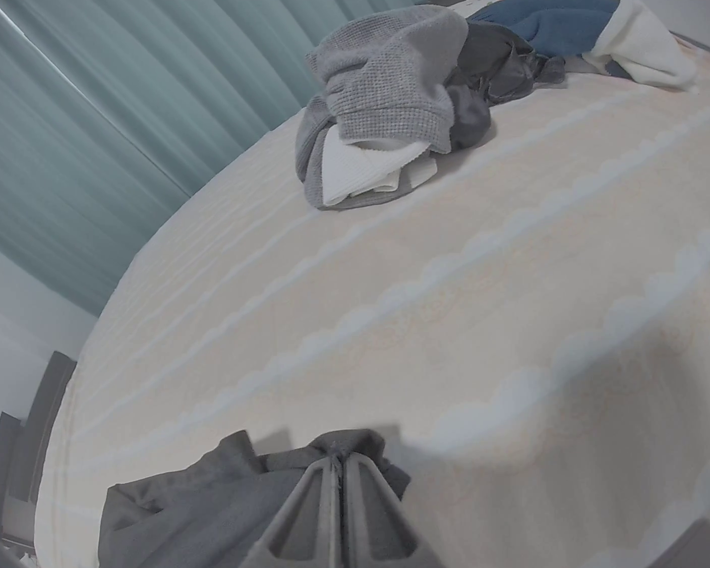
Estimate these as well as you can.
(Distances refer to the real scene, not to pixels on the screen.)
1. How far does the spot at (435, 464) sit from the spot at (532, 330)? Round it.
Around 7 centimetres, point to point.
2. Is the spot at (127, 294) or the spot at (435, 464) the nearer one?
Closer: the spot at (435, 464)
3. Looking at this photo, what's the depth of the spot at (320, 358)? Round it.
Maybe 14 centimetres.
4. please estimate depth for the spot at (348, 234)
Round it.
21 centimetres from the camera.
